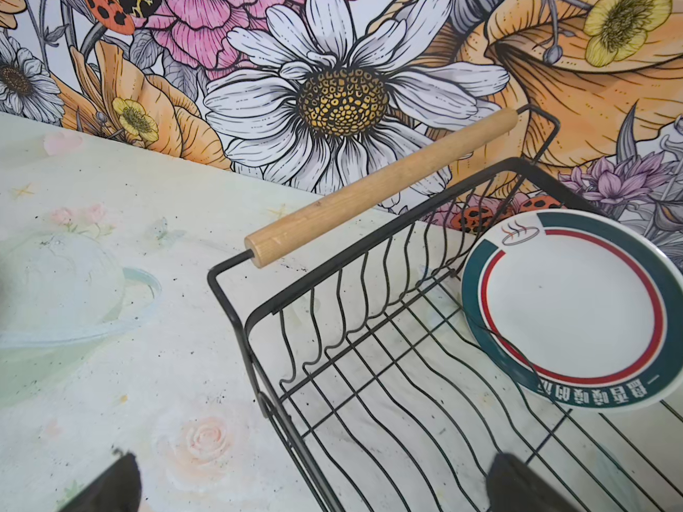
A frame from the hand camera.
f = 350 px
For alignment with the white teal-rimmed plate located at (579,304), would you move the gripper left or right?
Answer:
right
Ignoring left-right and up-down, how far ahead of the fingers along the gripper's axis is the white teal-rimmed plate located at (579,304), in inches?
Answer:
7.9
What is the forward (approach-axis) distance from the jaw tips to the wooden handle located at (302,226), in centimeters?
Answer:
12.9
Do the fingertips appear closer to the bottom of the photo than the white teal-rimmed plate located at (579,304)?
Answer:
yes
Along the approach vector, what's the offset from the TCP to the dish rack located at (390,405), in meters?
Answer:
0.193
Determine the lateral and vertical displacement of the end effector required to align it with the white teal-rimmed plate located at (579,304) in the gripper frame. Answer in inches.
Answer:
right 9.2; down 2.9
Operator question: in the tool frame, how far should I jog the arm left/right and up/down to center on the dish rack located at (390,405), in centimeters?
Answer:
right 7.7; down 17.9
